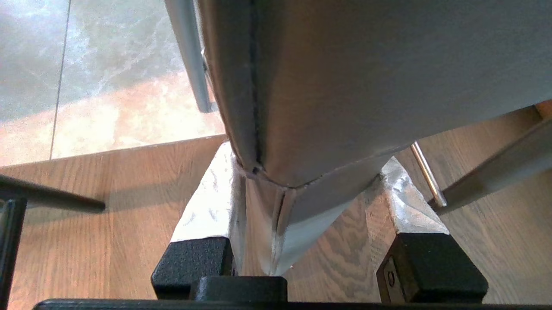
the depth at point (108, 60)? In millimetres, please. Approximately 710 mm.
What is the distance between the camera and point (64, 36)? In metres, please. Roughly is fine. Approximately 0.73 m.
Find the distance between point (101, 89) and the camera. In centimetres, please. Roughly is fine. Approximately 68 cm.
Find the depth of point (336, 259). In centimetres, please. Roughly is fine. Approximately 57 cm.
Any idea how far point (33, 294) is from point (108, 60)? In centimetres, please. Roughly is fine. Approximately 54 cm.
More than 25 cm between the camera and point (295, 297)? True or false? True.
